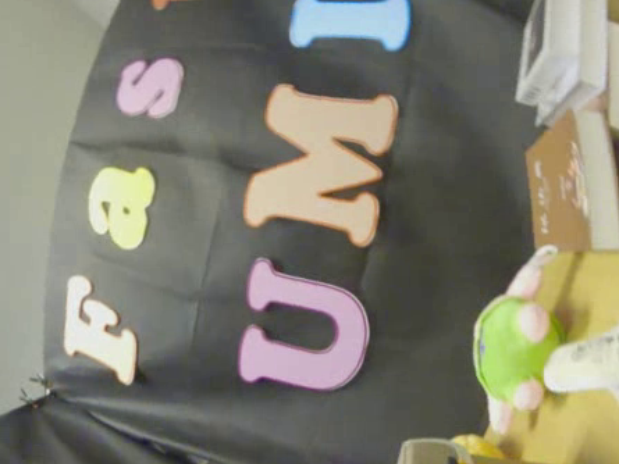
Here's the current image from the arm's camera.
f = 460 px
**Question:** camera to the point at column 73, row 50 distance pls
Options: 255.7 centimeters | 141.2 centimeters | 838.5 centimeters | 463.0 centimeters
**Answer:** 141.2 centimeters

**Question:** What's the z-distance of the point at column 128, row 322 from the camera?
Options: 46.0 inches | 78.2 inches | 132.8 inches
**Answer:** 46.0 inches

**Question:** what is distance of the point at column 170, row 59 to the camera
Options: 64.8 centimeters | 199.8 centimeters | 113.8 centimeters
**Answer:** 113.8 centimeters

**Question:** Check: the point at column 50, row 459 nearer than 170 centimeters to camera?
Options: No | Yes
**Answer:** Yes

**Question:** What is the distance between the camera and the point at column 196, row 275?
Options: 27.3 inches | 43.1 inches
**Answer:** 43.1 inches

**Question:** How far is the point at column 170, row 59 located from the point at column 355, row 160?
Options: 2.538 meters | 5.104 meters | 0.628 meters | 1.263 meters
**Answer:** 0.628 meters

